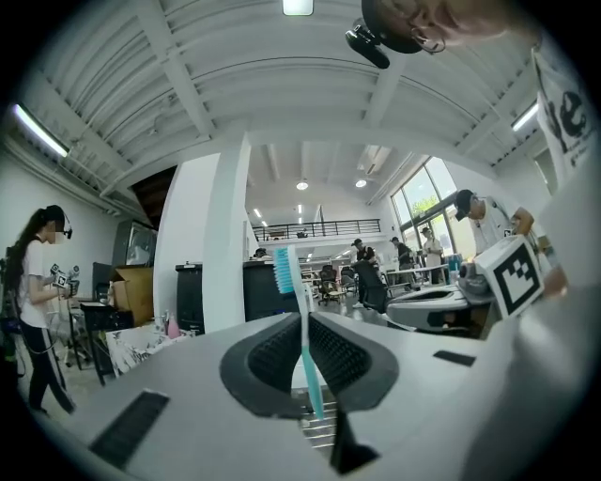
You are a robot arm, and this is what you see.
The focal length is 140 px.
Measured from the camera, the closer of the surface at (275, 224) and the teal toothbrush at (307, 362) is the teal toothbrush at (307, 362).
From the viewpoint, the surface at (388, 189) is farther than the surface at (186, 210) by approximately 4.5 metres.
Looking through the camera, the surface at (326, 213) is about 7.0 metres away.
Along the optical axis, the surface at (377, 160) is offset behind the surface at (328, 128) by 3.7 metres.
